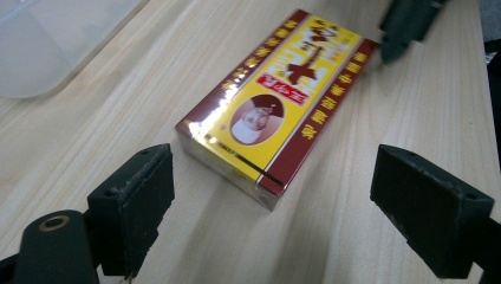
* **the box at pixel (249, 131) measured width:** 2 in
